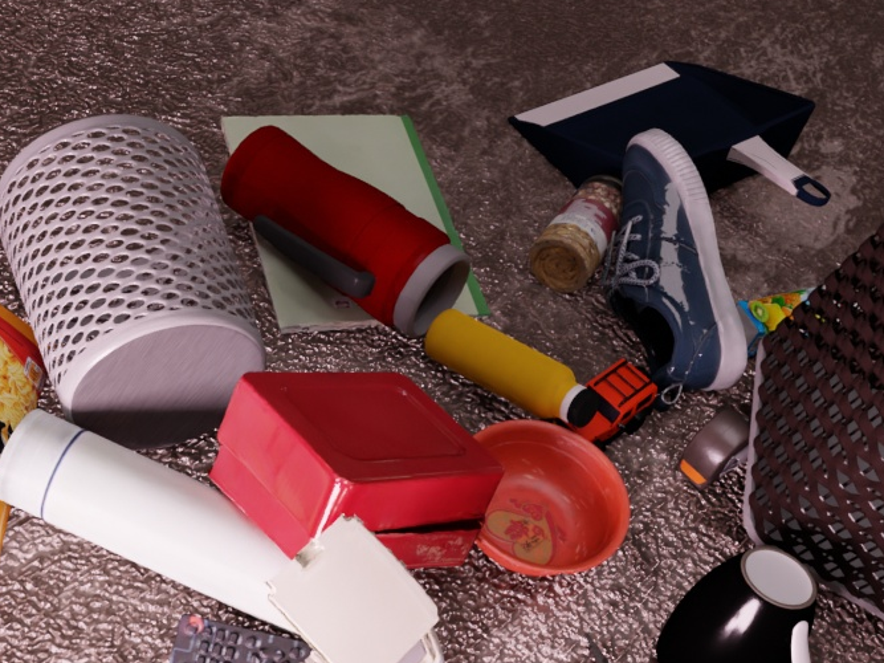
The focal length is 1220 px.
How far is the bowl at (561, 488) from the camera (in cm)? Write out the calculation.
Opposite edges: (550, 422), (550, 576)
True size across the view ≈ 11.0 cm
Size in pixels = 576 - 422 = 154 px
Depth = focal length · true size / size in pixels = 1220 · 11.0 / 154 = 87.1 cm
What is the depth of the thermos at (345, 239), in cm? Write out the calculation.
Opposite edges: (230, 154), (455, 304)
True size across the view ≈ 21.2 cm
Size in pixels = √((455 - 230)² + (304 - 154)²) = 270 px
Depth = focal length · true size / size in pixels = 1220 · 21.2 / 270 = 95.8 cm
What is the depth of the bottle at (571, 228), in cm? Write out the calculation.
Opposite edges: (620, 182), (542, 284)
True size across the view ≈ 11.0 cm
Size in pixels = √((620 - 542)² + (284 - 182)²) = 128 px
Depth = focal length · true size / size in pixels = 1220 · 11.0 / 128 = 104.8 cm
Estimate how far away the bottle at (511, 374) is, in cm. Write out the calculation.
Opposite edges: (429, 326), (595, 414)
True size across the view ≈ 14.2 cm
Size in pixels = √((595 - 429)² + (414 - 326)²) = 188 px
Depth = focal length · true size / size in pixels = 1220 · 14.2 / 188 = 92.1 cm
